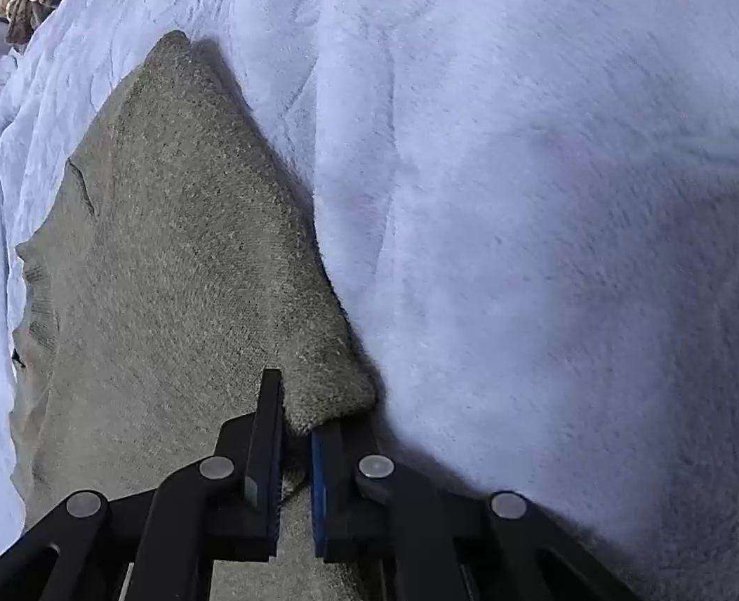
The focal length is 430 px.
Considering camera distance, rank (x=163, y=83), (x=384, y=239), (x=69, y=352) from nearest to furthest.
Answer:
(x=384, y=239) → (x=163, y=83) → (x=69, y=352)

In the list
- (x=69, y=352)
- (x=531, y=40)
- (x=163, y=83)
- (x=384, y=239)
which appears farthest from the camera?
(x=69, y=352)

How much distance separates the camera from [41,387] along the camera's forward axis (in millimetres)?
242

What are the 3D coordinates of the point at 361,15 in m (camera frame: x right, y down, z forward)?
(0.001, -0.072, 0.093)

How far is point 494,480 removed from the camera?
7.8cm

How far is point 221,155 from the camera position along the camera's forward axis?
0.120 meters

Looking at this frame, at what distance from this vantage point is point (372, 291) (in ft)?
0.321

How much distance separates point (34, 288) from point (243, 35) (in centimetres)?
23.8

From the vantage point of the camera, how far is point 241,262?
11.9cm

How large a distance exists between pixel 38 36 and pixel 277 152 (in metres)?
0.566

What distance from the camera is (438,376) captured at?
0.087m

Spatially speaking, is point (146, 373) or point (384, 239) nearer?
point (384, 239)

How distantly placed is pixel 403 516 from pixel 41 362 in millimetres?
288

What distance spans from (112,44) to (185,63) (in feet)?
0.342

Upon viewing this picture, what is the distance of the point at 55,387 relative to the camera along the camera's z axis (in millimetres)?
208

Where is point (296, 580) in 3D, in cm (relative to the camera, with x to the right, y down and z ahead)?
(-1.8, 8.2, 10.5)

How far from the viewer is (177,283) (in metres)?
0.135

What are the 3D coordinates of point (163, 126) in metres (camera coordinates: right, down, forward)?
(-0.070, -0.061, 0.130)

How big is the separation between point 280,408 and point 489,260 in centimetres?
5.6

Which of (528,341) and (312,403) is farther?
(312,403)

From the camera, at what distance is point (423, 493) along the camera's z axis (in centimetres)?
7.3

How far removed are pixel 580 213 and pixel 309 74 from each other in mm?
83

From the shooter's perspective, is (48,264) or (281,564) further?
(48,264)
